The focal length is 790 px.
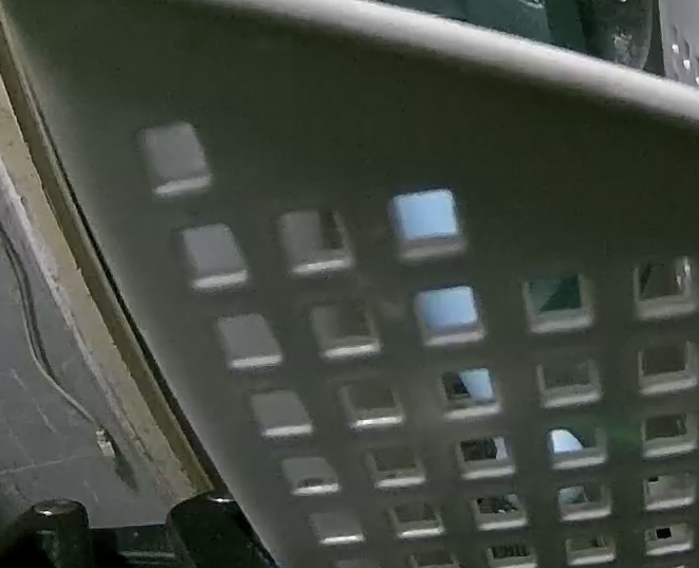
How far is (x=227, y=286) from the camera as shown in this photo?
2.99 inches

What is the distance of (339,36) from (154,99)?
0.018 meters

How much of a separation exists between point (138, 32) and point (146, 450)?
1027 millimetres

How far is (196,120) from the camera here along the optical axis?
0.216 feet

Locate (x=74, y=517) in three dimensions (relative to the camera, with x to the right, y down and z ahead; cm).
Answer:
(-3.7, 3.0, 9.6)

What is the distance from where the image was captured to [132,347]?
1.002 meters

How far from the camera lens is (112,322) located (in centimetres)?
96.1

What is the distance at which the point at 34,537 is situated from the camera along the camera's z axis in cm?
9.2

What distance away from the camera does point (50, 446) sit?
1.001 m

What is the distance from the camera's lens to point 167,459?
1041mm

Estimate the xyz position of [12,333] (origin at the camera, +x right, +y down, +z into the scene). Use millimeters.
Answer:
(-420, 60, 910)

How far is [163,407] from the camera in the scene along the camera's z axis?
104.8 centimetres

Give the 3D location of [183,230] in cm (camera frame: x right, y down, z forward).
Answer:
(-1.6, -0.5, 7.3)

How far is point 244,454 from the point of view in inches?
3.47
